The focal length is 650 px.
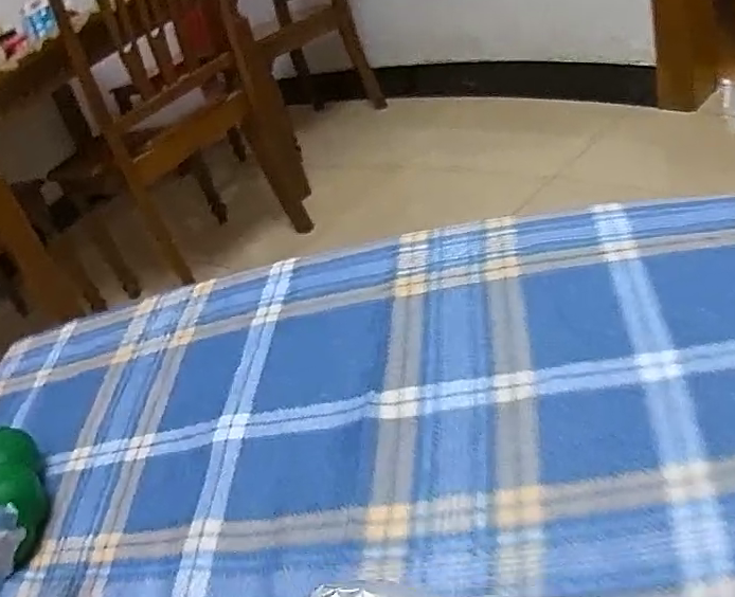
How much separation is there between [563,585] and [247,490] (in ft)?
0.363

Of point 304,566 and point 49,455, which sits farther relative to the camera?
point 49,455

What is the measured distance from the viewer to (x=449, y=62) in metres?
2.059

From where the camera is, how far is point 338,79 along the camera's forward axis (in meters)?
2.382

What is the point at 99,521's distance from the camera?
0.227m

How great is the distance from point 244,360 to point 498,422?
0.120 meters

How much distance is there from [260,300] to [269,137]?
52.18 inches

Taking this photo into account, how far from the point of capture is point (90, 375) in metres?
0.315

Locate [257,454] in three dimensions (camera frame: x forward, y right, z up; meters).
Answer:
(0.222, -0.039, -0.052)

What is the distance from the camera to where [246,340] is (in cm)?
28.1

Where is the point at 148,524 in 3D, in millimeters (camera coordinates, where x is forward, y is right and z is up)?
(215, -81, -74)

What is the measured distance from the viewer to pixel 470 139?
5.947ft

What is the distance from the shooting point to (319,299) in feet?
0.939

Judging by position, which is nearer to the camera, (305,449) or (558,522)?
(558,522)

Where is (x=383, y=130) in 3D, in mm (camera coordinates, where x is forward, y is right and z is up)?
(2072, 32, 540)

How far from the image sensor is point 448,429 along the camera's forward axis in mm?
200

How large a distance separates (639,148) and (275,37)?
1087 mm

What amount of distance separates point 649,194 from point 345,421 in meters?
1.289

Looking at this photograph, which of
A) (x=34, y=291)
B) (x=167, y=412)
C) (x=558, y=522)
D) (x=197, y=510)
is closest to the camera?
(x=558, y=522)

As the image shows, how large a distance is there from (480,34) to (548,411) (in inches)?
76.84

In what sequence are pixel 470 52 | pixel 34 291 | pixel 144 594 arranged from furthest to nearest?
pixel 470 52
pixel 34 291
pixel 144 594

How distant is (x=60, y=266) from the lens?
4.411 feet

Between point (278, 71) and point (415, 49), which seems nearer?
point (415, 49)
